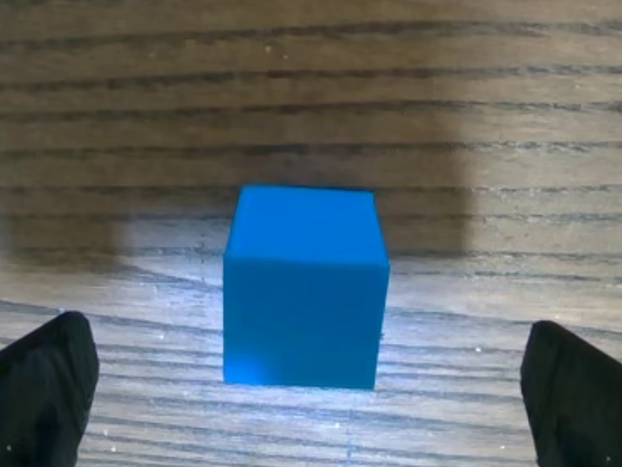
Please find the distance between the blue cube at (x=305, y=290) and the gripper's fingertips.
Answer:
The fingertips are 0.017 m from the blue cube at (x=305, y=290).
